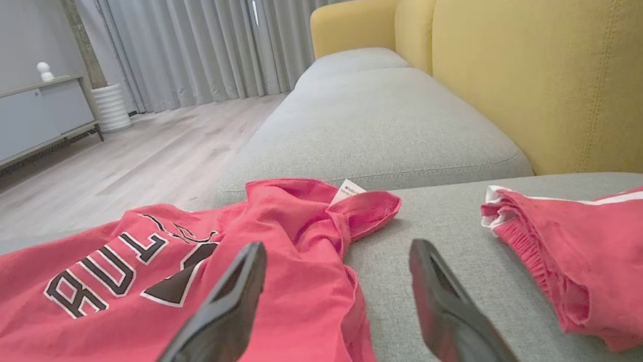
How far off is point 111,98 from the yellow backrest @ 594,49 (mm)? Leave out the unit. 3347
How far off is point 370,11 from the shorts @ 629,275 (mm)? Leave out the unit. 2679
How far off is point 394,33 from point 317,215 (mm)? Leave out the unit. 2487
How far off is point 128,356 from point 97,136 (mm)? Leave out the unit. 3389
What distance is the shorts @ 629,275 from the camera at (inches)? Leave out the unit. 6.8
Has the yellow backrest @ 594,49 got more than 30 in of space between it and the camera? No.
